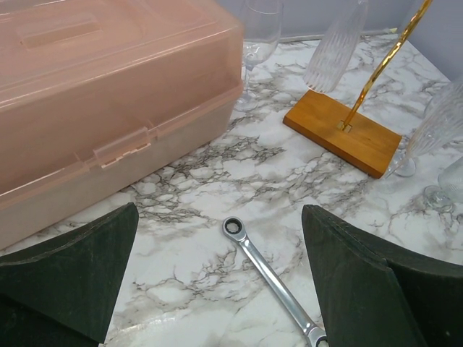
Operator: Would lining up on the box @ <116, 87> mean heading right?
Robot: No
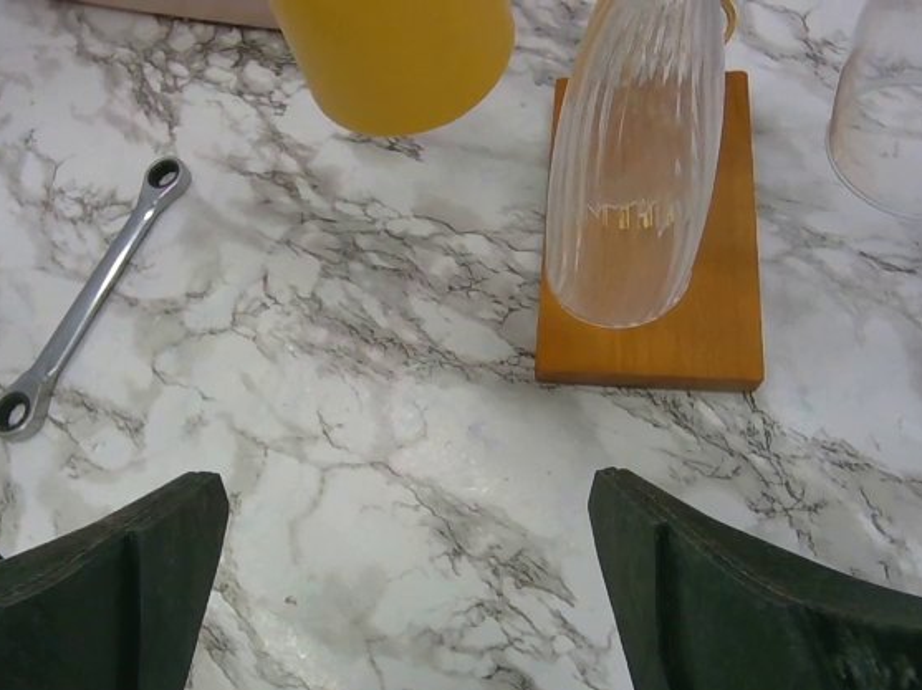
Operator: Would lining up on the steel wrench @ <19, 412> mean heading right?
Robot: No
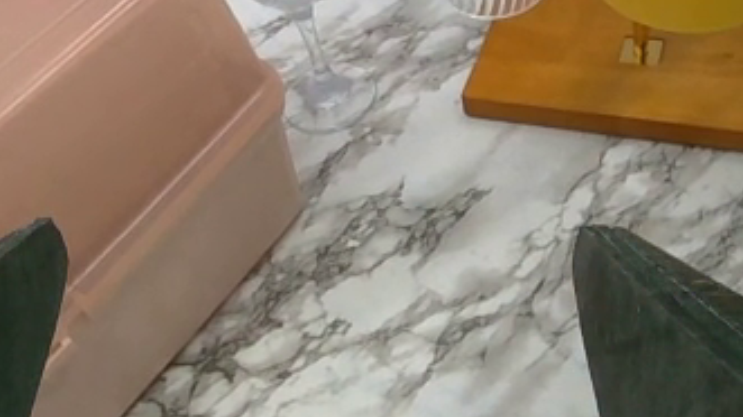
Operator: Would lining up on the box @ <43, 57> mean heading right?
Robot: No
